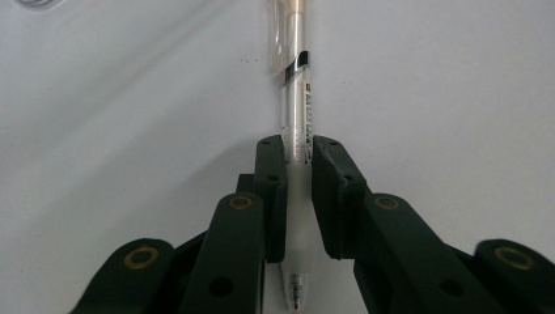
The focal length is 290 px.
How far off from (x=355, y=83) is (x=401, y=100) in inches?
0.85

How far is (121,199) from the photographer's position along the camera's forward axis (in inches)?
4.08

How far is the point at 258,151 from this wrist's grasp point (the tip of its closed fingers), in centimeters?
2.6

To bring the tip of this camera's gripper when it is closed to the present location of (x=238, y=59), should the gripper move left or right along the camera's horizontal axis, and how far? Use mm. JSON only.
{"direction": "left", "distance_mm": 25}

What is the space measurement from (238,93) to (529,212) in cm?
13.8

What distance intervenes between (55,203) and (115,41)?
64mm

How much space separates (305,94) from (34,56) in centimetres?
10.0

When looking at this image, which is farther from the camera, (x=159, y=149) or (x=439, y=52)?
(x=439, y=52)

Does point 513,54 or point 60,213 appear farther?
point 513,54

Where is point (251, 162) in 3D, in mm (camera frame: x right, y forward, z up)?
(-10, 111, -2)

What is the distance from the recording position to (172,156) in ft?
0.352

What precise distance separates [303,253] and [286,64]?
6.6 cm

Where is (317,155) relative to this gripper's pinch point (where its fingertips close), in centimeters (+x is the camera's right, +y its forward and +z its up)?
(0.3, -1.9, 0.3)

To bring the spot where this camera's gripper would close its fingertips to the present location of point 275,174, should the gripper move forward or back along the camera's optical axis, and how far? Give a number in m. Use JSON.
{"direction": "back", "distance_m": 0.031}

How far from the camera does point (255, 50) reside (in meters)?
0.115

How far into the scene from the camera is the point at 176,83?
4.32 inches

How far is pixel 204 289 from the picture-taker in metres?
0.049

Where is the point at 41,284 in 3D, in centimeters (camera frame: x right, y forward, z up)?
(-8.2, 9.8, -4.4)

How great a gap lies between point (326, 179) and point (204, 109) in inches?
2.20

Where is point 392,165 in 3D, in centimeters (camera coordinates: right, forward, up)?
(4.8, 11.9, -0.3)

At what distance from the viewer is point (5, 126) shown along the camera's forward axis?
100 mm

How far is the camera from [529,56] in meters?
0.134

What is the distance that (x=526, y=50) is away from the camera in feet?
0.439

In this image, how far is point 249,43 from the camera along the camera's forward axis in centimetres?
11.5

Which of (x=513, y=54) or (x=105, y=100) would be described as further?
(x=513, y=54)
